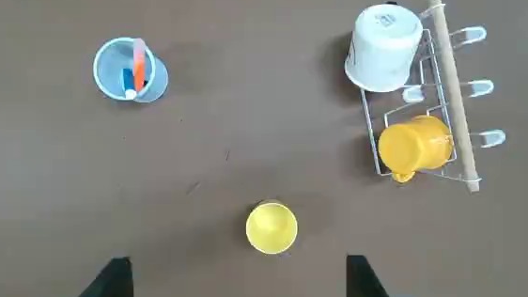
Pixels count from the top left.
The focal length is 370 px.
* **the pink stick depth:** 0.531 meters
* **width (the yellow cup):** 0.078 meters
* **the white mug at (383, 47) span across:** 0.086 meters
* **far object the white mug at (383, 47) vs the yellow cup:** The yellow cup
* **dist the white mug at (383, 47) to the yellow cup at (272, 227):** 0.318 meters
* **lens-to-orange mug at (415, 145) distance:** 0.458 meters
